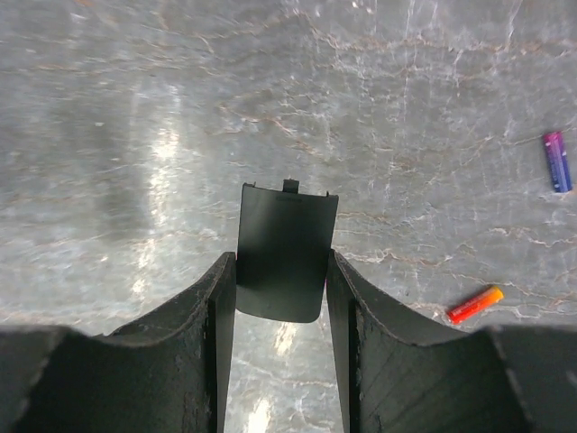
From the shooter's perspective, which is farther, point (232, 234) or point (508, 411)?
point (232, 234)

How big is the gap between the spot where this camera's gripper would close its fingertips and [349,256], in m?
0.123

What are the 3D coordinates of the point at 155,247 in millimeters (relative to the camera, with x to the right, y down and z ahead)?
(-97, 23, 259)

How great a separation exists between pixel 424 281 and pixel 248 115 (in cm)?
17.8

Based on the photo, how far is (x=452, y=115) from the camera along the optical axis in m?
0.245

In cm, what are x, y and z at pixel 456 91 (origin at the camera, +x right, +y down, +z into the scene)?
(11.8, -8.7, 24.3)

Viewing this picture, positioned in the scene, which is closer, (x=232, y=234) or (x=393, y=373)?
(x=393, y=373)

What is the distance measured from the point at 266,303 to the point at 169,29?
7.69 inches

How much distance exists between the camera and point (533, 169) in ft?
0.829

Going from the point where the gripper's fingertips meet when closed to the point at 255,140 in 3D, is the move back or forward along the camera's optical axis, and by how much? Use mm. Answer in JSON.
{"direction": "forward", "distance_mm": 97}

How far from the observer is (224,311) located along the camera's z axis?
104 mm

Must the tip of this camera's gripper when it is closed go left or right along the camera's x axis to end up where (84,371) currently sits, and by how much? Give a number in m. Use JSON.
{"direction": "left", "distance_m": 0.020}

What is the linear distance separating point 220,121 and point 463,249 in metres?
0.201

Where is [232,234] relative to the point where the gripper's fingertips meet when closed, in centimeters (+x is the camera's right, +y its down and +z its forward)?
(-3.8, -0.6, 10.9)

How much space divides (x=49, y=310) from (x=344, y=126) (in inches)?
10.26

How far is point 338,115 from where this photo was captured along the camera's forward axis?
0.802 ft

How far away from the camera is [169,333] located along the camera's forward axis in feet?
0.230

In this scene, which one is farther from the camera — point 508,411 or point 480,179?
point 480,179

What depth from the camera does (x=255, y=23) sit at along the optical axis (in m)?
0.233

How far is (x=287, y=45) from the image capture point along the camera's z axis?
0.774 ft

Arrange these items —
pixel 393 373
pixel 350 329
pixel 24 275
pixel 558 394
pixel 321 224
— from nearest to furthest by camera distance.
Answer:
pixel 558 394 < pixel 393 373 < pixel 350 329 < pixel 321 224 < pixel 24 275

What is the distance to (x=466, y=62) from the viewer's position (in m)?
0.239

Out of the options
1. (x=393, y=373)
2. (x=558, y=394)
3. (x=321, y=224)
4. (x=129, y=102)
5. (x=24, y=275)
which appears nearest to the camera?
(x=558, y=394)

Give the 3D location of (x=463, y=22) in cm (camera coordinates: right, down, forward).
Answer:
(11.9, -13.1, 23.5)

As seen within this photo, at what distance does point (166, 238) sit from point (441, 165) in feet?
0.675

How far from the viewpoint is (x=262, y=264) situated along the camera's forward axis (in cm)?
14.2

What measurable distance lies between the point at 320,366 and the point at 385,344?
0.778 ft
